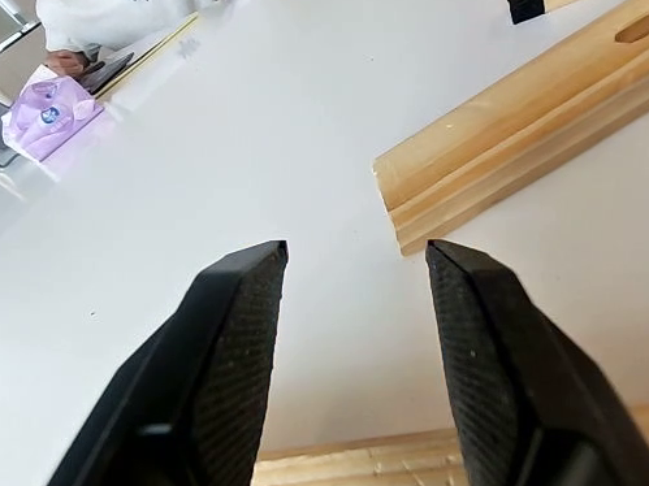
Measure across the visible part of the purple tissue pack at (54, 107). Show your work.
Real size ≈ 12.2 cm
Opposite edges: (10, 146), (78, 86)
Size in the image = √((78 - 10)² + (146 - 86)²) = 91 px
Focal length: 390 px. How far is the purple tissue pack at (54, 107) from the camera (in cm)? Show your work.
Distance from the camera = focal length · real size / size in the image = 390 · 12.2 / 91 = 52.3 cm
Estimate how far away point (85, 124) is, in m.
0.566
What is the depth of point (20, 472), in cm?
15.2
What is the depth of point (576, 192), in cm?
12.2
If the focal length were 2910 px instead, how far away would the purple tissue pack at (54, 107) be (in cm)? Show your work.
Distance from the camera = focal length · real size / size in the image = 2910 · 12.2 / 91 = 390.1 cm
